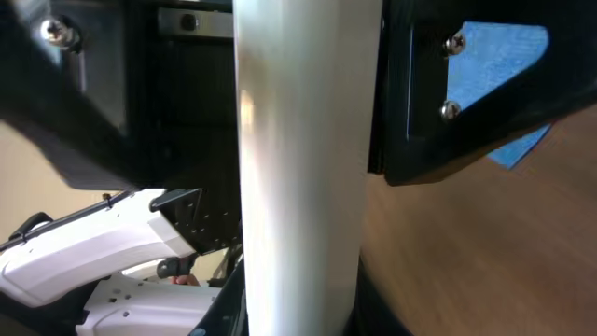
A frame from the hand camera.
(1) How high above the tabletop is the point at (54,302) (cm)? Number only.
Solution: 37.6
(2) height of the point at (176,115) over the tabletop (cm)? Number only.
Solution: 33.2
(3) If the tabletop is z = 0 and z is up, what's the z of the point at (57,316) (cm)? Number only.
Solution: 36.9
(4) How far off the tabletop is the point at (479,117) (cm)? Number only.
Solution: 27.4
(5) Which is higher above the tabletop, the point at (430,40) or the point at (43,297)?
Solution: point at (43,297)
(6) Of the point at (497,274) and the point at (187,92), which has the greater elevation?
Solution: point at (187,92)
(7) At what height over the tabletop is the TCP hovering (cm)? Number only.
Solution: 27.8
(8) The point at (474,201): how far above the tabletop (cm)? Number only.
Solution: 0.0
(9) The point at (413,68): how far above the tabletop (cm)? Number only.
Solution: 27.6
